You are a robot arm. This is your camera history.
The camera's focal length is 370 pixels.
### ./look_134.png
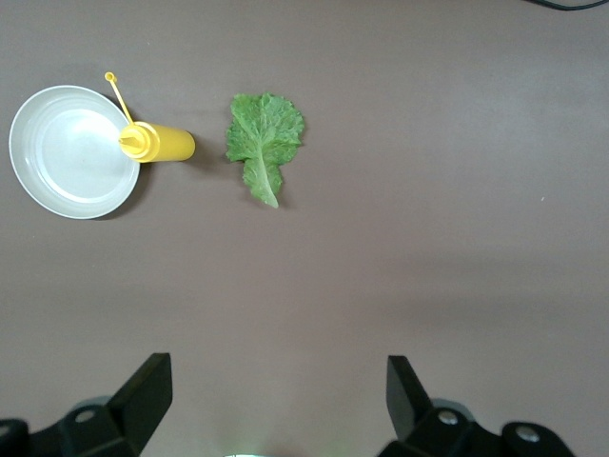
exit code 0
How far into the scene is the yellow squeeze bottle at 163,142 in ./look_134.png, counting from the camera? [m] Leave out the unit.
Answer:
0.452
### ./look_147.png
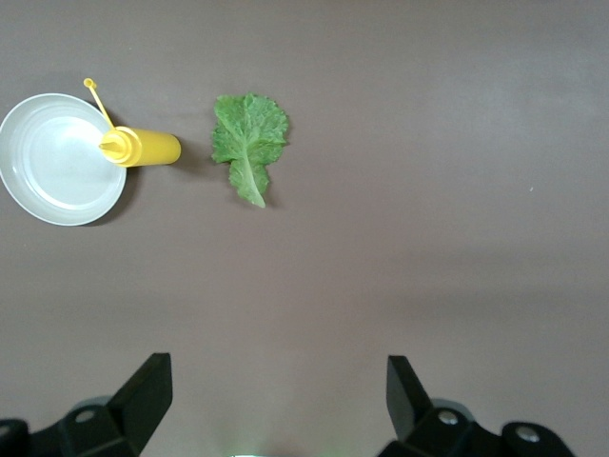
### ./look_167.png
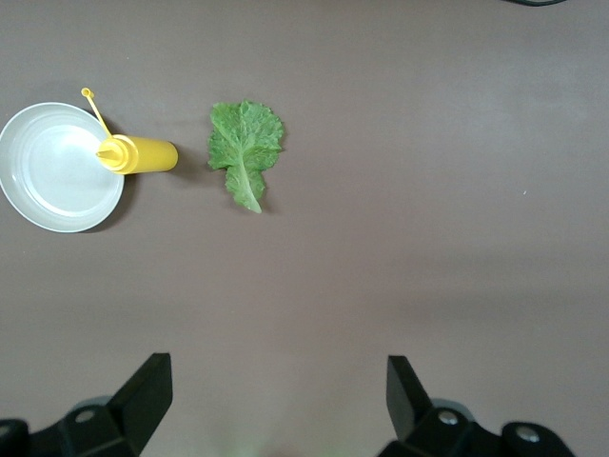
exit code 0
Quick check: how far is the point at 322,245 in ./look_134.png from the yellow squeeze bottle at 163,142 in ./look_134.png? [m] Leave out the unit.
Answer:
0.280
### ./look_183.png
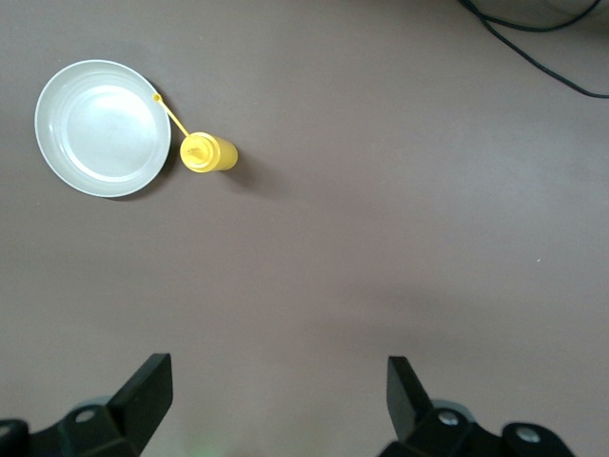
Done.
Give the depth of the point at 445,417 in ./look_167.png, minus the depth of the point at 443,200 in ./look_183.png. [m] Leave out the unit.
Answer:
-0.494
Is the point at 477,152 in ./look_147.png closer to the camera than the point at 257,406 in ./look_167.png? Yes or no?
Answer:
Yes.
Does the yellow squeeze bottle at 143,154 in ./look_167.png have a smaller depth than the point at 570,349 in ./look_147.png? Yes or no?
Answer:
Yes.
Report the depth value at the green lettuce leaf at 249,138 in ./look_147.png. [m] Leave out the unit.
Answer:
0.547
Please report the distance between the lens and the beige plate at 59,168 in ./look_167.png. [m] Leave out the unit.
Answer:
0.582
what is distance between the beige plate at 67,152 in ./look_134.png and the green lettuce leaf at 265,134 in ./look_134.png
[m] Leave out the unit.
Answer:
0.315
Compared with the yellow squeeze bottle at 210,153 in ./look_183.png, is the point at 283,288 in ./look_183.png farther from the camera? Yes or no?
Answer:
Yes.
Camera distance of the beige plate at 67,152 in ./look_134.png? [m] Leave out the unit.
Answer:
0.571
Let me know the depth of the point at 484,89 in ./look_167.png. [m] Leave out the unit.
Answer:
0.553
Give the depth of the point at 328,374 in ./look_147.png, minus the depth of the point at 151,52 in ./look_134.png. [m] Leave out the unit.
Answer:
0.089
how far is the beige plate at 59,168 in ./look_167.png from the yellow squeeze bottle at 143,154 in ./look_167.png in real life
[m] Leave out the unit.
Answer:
0.221
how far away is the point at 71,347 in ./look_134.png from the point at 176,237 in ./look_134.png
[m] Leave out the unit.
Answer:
0.280
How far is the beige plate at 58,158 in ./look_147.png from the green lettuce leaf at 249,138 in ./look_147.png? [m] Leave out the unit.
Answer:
0.308
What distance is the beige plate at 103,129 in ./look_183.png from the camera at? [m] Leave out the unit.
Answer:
0.561
